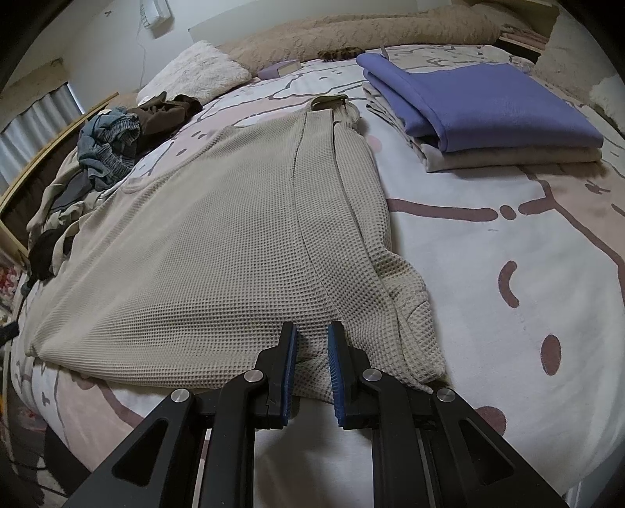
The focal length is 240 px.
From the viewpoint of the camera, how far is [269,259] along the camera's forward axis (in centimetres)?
13.7

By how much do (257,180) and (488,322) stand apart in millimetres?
190

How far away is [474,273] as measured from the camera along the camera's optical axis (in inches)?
4.08

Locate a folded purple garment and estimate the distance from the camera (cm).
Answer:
[477,98], 13.0 cm

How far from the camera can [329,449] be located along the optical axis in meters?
0.08

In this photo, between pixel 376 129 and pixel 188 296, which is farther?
pixel 376 129

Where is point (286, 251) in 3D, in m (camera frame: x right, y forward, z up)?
(-0.015, 0.136, 0.009)

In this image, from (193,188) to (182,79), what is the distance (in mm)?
742

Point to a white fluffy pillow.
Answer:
[195,74]

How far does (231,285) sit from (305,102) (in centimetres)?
35.6

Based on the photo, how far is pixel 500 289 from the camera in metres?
0.09

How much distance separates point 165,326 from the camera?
13.2 centimetres

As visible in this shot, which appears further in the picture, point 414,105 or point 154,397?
point 414,105

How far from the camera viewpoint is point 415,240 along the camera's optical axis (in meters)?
0.13

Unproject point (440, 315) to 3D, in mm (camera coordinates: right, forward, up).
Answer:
(57, 98, -22)

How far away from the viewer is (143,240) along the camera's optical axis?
0.665 feet

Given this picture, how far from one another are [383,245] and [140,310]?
6.71 inches

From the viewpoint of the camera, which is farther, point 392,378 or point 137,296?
point 137,296

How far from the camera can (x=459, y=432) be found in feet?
0.15

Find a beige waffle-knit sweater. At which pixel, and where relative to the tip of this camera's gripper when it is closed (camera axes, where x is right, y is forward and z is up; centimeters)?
(219, 242), offset (-6.7, 2.9, 5.4)
